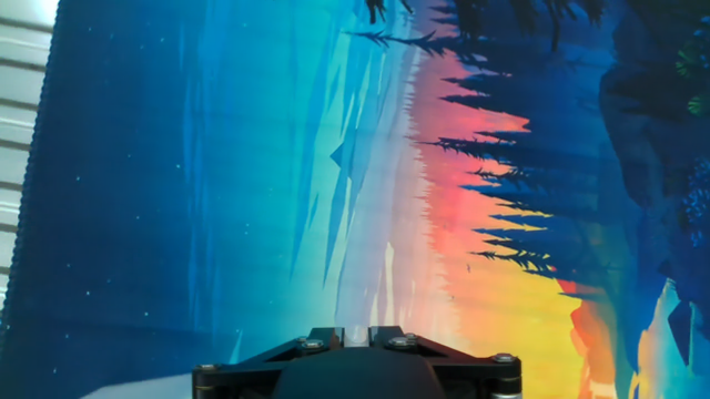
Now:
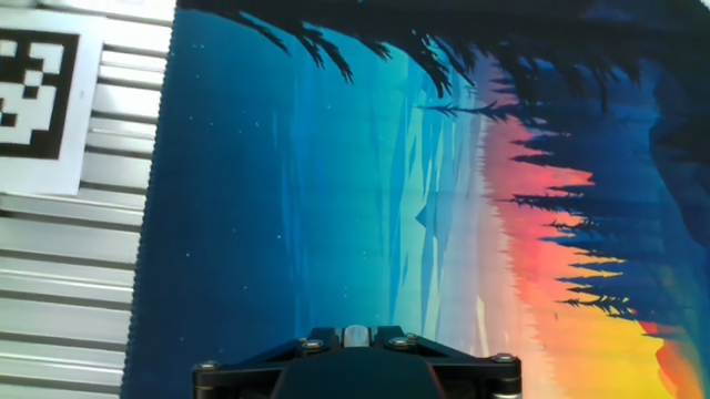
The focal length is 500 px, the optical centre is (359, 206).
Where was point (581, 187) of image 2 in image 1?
[515, 134]
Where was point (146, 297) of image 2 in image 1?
[32, 220]
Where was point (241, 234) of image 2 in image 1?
[137, 160]
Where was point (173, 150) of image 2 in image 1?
[69, 60]
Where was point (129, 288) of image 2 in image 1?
[16, 210]
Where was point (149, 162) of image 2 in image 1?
[42, 75]
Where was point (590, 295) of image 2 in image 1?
[508, 249]
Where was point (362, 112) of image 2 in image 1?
[282, 34]
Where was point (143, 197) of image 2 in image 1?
[34, 113]
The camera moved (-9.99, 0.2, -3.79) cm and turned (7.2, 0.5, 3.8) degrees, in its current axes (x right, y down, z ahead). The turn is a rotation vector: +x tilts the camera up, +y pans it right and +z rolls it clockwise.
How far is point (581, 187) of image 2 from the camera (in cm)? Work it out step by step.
Same point in image 1: (515, 134)
Lens distortion: small
Without the rotation = (515, 134) rotated by (-7.2, -0.5, -3.8) degrees = (506, 188)
Shift in x = 506 − 581 = -75 px
Pixels from centre = 506 − 359 = 147 px
Depth = (focal length × move right − pixels from centre × move ahead) / shift = (500 × (-9.99) − 147 × (-3.79)) / (-75) = (-4995 − (-557.13)) / (-75) = -4437.87 / (-75) = 59.2 cm
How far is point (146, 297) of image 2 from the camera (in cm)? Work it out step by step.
Same point in image 1: (32, 220)
Lens distortion: small
Without the rotation = (32, 220) rotated by (-7.2, -0.5, -3.8) degrees = (25, 306)
Shift in x = 25 − 146 = -121 px
Pixels from centre = 25 − 359 = -334 px
Depth = (focal length × move right − pixels from centre × move ahead) / shift = (500 × (-9.99) − (-334) × (-3.79)) / (-121) = (-4995 − 1265.86) / (-121) = -6260.86 / (-121) = 51.7 cm
